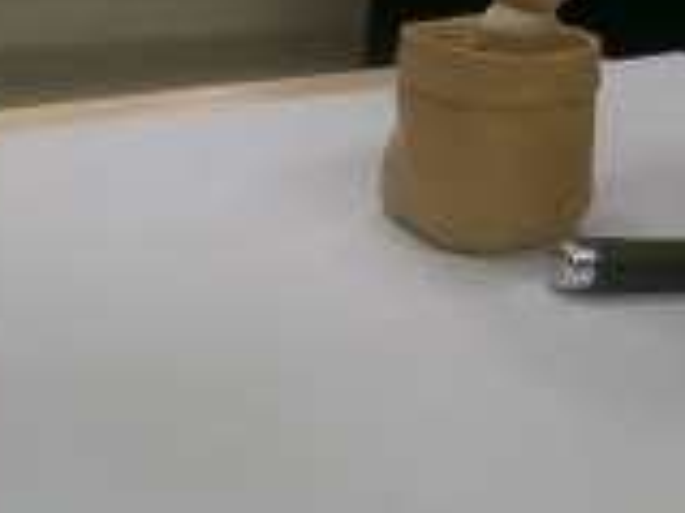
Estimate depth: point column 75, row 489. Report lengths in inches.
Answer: 8.7 inches
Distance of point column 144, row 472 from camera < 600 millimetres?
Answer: yes
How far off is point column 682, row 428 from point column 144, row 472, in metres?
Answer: 0.154 metres
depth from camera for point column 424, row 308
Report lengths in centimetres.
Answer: 32.2 centimetres
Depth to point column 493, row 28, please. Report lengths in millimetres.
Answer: 379 millimetres
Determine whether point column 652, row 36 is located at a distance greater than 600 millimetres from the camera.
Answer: yes
